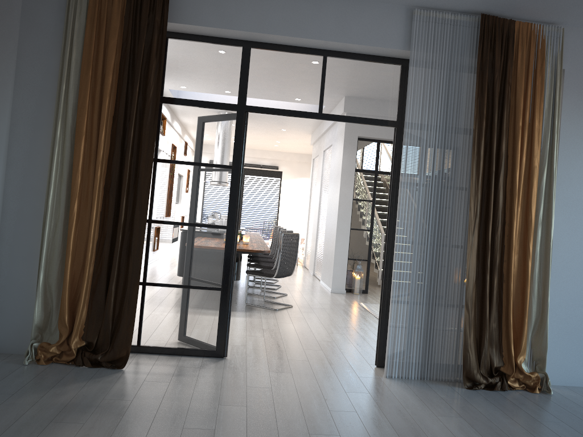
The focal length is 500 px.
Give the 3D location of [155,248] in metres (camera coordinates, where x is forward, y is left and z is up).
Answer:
(4.22, 1.14, -0.37)

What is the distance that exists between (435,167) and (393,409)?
192 cm

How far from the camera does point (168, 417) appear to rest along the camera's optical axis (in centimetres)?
297

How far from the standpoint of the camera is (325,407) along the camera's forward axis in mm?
3348

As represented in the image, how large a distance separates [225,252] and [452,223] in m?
1.91

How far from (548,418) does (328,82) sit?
10.0 ft

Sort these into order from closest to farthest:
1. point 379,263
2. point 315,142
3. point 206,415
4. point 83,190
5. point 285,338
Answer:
point 206,415 < point 83,190 < point 285,338 < point 379,263 < point 315,142

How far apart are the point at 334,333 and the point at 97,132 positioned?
10.6ft

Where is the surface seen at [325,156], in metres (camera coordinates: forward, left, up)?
(10.70, -0.73, 1.04)

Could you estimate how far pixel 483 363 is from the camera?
4.04 meters

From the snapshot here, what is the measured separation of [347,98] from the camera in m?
4.39

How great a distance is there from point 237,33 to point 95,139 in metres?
1.42

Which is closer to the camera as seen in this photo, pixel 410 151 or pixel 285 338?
pixel 410 151

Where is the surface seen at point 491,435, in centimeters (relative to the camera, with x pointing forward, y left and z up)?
(311, -123, -142)

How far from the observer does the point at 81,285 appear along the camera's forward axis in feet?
12.7

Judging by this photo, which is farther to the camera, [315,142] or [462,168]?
[315,142]

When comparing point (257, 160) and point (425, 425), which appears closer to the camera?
point (425, 425)

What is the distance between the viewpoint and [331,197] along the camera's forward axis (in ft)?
30.7

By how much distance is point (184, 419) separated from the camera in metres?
2.97

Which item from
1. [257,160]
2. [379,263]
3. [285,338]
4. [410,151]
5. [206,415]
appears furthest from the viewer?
[257,160]

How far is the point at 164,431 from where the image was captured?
110 inches

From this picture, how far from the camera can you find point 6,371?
11.5 feet

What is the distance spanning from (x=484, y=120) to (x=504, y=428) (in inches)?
90.7
